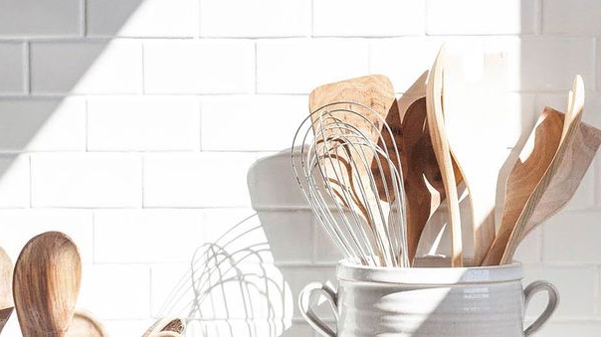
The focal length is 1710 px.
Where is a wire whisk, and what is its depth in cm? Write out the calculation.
Location: (354, 182)
Opposite edges: (326, 106), (384, 265)
Apparent span = sqrt((384 - 326)^2 + (265 - 106)^2) = 169 px
Physical span: about 16.6 cm
Distance from the camera = focal length * physical span / apparent span = 1710 * 16.6 / 169 = 168.0 cm
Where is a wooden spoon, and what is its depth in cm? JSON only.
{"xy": [46, 336], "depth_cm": 138.8}
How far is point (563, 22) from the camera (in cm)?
172.0
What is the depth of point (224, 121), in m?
1.74
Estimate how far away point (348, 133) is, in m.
1.67
